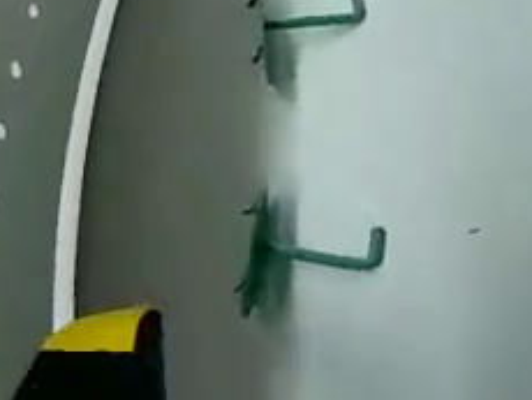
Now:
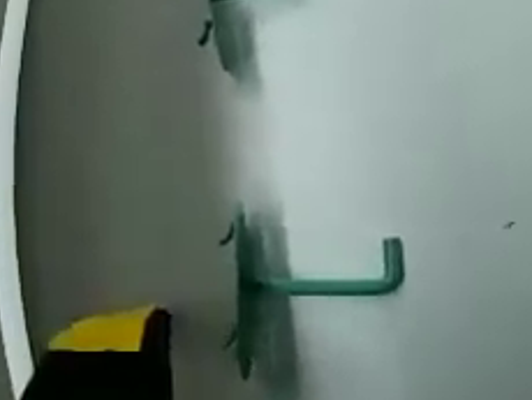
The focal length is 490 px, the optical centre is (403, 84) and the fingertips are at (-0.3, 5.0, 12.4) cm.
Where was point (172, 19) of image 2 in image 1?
[233, 39]
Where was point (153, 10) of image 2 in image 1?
[219, 32]
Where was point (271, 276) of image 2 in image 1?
[280, 242]
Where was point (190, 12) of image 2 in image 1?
[248, 36]
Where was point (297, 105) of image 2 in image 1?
[324, 114]
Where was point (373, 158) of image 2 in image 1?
[376, 163]
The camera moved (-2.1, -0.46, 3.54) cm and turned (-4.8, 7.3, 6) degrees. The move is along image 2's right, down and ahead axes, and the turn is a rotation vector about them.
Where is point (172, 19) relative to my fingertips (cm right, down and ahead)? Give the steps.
In image 1: (233, 39)
Lens distortion: too large to triangulate
Estimated depth: about 14.7 cm
Right of the camera: about -7.6 cm
Down from the camera: about -2.1 cm
Offset = (right, down, depth) - fingertips = (-7.6, -2.1, 14.7) - (-0.3, 5.0, 12.4) = (-7.3, -7.1, 2.3) cm
Between the fingers? no
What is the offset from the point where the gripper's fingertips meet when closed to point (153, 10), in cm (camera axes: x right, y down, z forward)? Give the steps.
In image 1: (219, 32)
Lens distortion: too large to triangulate
Estimated depth: about 14.8 cm
Right of the camera: about -8.4 cm
Down from the camera: about -2.5 cm
Offset = (right, down, depth) - fingertips = (-8.4, -2.5, 14.8) - (-0.3, 5.0, 12.4) = (-8.1, -7.5, 2.4) cm
Between the fingers? no
